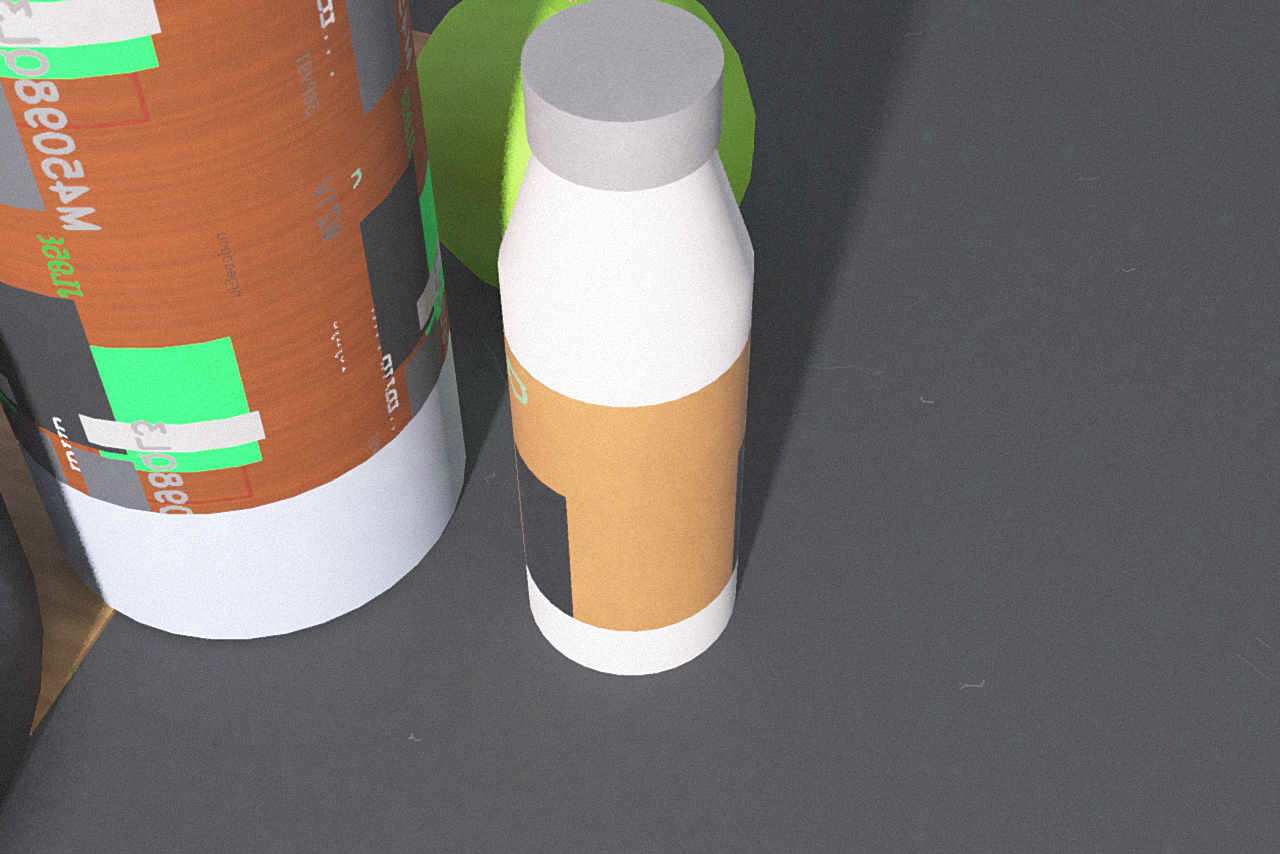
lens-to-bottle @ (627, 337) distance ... 27.5cm
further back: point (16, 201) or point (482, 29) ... point (482, 29)
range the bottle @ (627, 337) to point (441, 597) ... 10.4cm
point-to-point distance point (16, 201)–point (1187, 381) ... 25.5cm
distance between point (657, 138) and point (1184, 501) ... 17.4cm
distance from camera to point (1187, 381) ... 39.6cm
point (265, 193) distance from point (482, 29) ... 11.2cm
